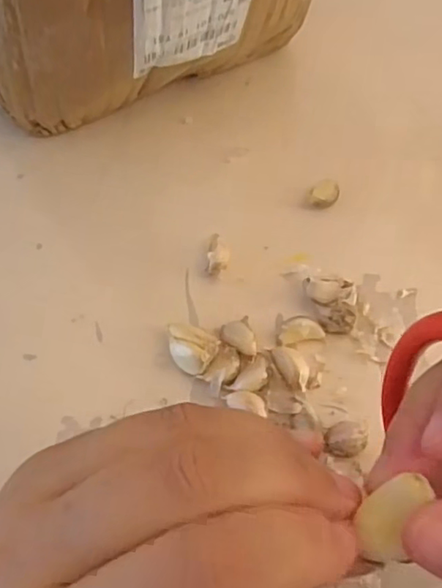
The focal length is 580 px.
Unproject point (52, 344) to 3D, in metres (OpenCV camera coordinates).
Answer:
(-0.091, 0.027, 0.315)

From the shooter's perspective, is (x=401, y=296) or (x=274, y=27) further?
(x=274, y=27)

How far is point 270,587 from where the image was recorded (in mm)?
113

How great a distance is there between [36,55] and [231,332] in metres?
0.187

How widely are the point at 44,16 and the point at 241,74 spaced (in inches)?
6.77

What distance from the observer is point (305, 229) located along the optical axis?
13.89 inches

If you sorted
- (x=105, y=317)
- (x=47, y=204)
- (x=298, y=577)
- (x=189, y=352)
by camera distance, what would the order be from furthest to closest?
1. (x=47, y=204)
2. (x=105, y=317)
3. (x=189, y=352)
4. (x=298, y=577)

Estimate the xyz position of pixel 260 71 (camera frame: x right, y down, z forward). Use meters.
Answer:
(0.029, -0.167, 0.433)

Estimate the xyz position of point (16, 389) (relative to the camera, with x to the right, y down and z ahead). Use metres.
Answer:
(-0.106, 0.049, 0.303)

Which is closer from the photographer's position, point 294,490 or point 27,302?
point 294,490

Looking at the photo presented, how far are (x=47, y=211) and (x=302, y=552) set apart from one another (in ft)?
0.966

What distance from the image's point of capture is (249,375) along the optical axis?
297 millimetres

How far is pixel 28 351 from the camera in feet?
1.030

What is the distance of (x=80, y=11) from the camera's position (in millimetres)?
291

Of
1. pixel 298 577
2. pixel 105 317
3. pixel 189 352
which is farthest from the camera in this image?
pixel 105 317

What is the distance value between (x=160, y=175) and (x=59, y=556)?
0.291 meters

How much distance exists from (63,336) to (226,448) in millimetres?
207

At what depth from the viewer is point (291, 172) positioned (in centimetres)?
37.6

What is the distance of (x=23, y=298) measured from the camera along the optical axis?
1.083ft

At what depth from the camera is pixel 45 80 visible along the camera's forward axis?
336mm

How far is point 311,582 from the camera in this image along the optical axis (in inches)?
4.77

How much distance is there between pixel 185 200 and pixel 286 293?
0.299 ft

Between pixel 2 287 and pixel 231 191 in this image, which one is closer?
pixel 2 287
